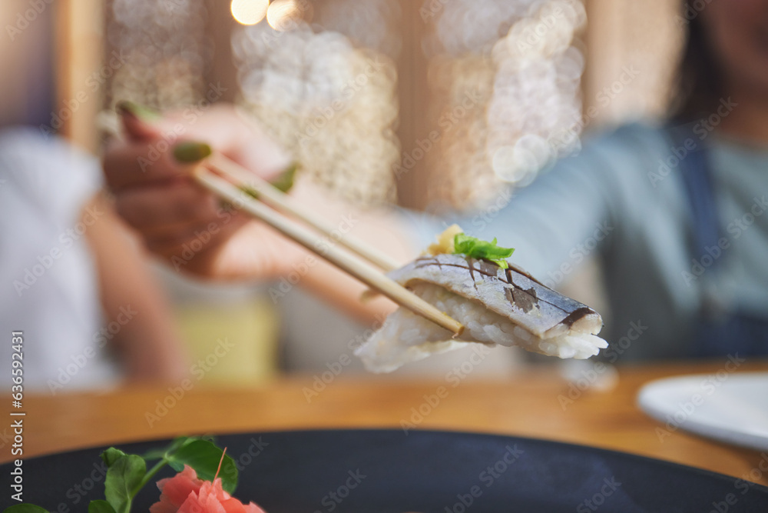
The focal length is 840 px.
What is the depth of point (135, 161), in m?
0.360
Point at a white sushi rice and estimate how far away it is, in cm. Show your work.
Location: (477, 324)
Edge pixels: (373, 334), (606, 343)
Size in pixels = √((606 − 373)² + (343 − 334)²) = 233 px
Actual size ≈ 7.4 cm
Distance = focal length × actual size / size in pixels = 840 × 7.4 / 233 = 26.7 cm
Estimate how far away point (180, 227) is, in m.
0.382
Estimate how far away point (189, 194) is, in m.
0.371
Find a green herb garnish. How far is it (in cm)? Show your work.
Location: (481, 249)
Edge pixels: (453, 241), (510, 256)
Size in pixels = √((510 − 453)² + (256 − 241)²) = 59 px
Actual size ≈ 1.8 cm
Distance = focal length × actual size / size in pixels = 840 × 1.8 / 59 = 25.6 cm
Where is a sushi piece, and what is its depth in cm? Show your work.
Location: (480, 308)
Edge pixels: (390, 315), (597, 313)
Size in pixels = √((597 − 390)² + (315 − 313)²) = 207 px
Actual size ≈ 6.3 cm
Distance = focal length × actual size / size in pixels = 840 × 6.3 / 207 = 25.6 cm
